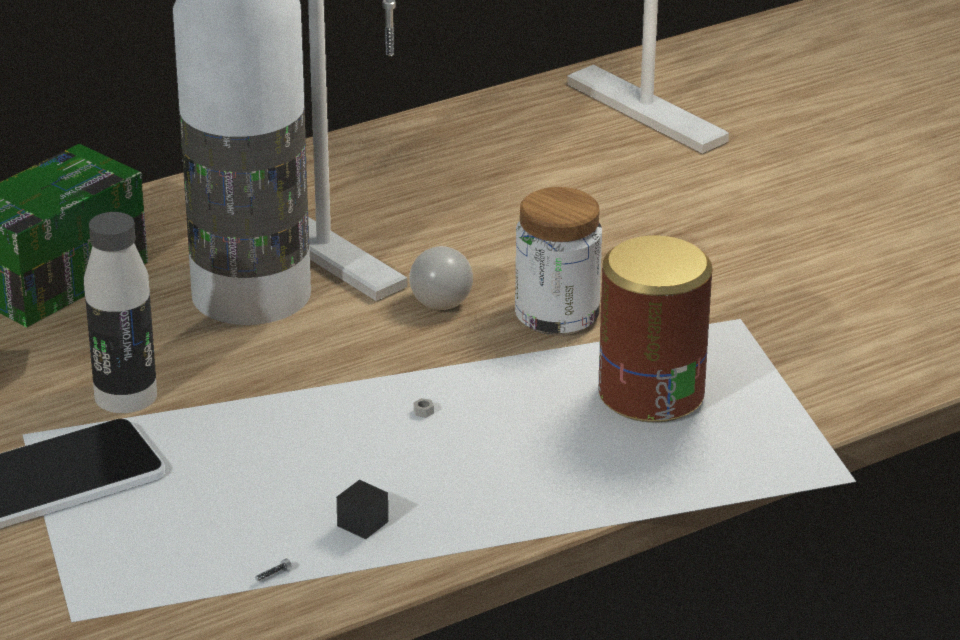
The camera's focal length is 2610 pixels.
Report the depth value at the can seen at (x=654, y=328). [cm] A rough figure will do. 174
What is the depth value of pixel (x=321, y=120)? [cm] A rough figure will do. 191
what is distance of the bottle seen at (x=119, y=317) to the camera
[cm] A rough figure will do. 175
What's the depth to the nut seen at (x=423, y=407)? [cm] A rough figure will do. 179
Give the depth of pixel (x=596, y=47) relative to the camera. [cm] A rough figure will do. 375
